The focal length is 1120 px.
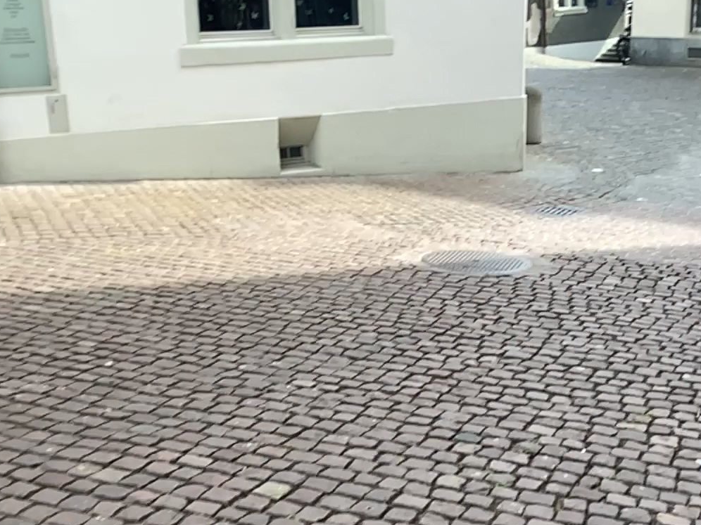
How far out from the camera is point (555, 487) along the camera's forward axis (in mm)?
3670

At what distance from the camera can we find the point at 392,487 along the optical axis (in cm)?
364

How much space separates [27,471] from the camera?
12.1 feet

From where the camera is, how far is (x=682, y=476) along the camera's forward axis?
12.4 ft

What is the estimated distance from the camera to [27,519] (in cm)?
334

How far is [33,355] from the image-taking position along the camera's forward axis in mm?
5029

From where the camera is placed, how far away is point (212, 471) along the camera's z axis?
374cm
